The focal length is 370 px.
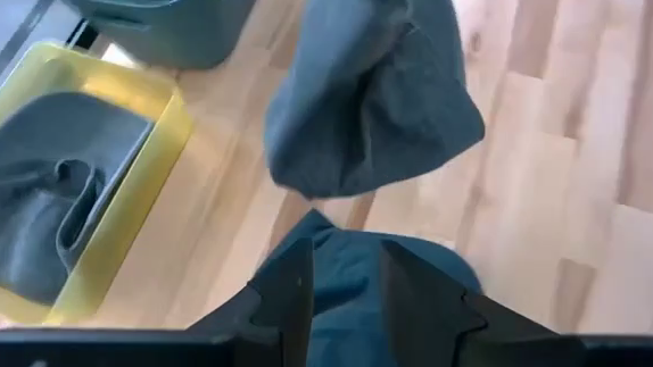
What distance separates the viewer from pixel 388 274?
9.4cm

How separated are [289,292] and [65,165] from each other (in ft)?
1.355

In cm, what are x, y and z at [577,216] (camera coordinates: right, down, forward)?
(24.4, 3.2, 36.1)

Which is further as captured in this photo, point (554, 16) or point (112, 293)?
point (554, 16)

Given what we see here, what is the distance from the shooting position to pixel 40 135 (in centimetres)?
38.0

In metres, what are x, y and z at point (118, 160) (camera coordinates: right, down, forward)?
(-0.215, -0.023, 0.375)

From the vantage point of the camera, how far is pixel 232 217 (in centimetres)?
38.1

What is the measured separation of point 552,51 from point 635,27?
100mm

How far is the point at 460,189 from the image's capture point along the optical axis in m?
0.377

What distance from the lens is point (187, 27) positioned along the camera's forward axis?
372 mm

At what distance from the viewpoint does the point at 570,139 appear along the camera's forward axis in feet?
1.276

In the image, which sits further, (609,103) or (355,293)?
(609,103)

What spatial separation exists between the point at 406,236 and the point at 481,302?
297 mm

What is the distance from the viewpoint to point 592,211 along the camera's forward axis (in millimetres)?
361

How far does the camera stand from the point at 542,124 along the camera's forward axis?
396 millimetres

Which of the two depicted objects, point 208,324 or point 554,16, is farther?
point 554,16

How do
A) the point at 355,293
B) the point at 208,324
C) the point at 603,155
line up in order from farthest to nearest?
the point at 603,155 > the point at 355,293 > the point at 208,324

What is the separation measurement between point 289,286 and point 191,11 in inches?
14.18

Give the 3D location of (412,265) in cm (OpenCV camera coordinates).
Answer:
(2.0, 1.9, 8.7)

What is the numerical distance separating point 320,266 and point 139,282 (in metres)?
0.188

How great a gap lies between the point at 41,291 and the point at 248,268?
19.5 cm

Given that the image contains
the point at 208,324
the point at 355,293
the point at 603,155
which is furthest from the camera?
the point at 603,155

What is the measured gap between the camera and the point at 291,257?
0.090 m
